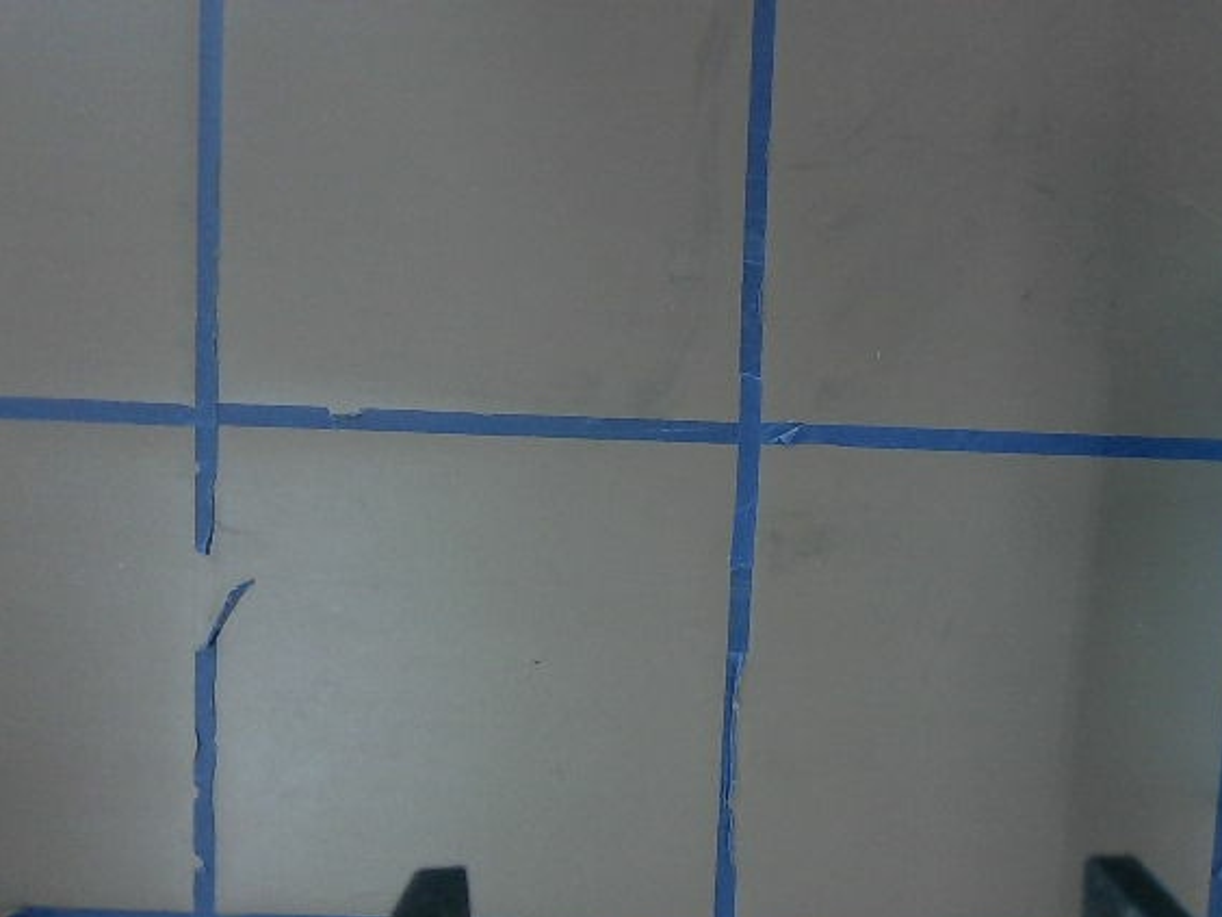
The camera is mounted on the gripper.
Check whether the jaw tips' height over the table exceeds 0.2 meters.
yes

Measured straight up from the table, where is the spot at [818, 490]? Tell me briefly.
Its height is 0.000 meters.

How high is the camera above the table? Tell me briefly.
The camera is at 0.460 meters.

